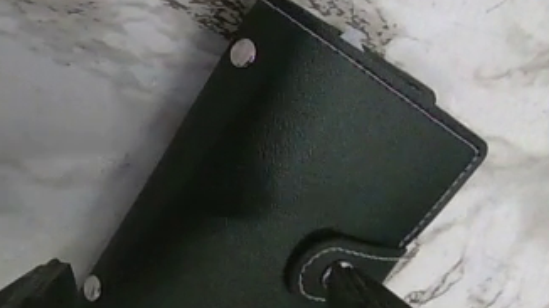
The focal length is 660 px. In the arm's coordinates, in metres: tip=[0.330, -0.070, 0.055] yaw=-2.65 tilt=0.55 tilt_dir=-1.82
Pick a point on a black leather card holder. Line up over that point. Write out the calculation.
Black leather card holder: pixel (275, 207)
Spot straight below the gripper: (171, 238)
Error right in the picture ≈ 0.027 m
Error up in the picture ≈ 0.005 m
Picture right, in the arm's axes = (cos(yaw), sin(yaw)) = (cos(-2.65), sin(-2.65)) = (-0.882, -0.472)
Picture up, in the arm's axes = (-sin(yaw), cos(yaw)) = (0.472, -0.882)
Move = error right × picture right + error up × picture up = 0.027 × (-0.882, -0.472) + 0.005 × (0.472, -0.882) = (-0.021, -0.017) m
New position = tip + move = (0.330, -0.070) + (-0.021, -0.017) = (0.309, -0.087) m
Distance to move = √((-0.021)² + (-0.017)²) = 0.027 m
Lined up already (within 0.02 m)? 0.027 ≥ 0.02, so no
